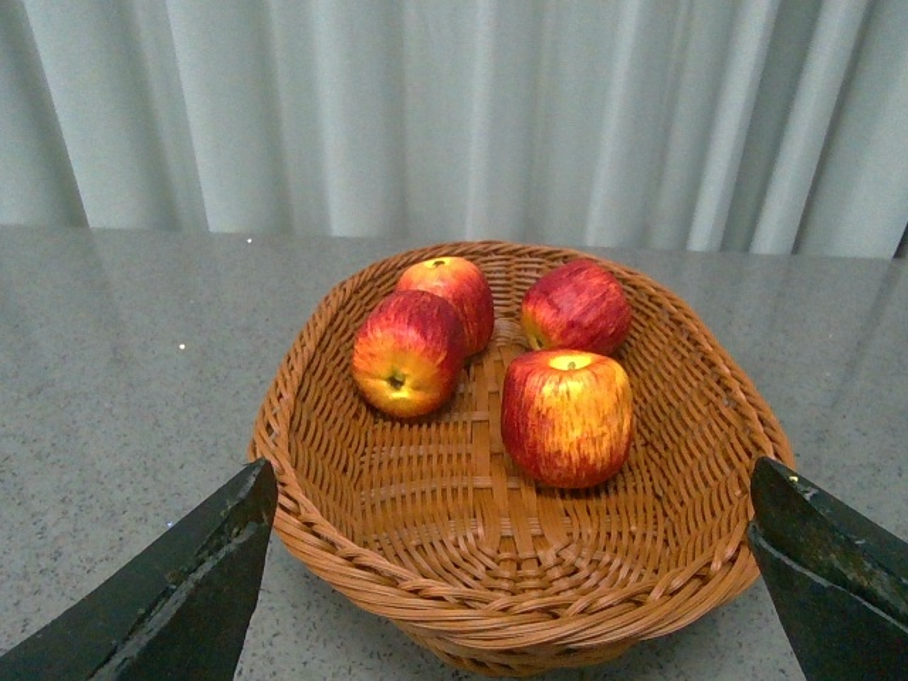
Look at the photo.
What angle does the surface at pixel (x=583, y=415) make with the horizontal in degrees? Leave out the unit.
56
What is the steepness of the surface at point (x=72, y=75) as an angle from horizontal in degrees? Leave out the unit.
87
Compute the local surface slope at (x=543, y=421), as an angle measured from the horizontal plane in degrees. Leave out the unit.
70
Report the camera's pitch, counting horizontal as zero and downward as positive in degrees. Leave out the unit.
29
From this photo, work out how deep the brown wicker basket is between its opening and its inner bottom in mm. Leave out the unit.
58
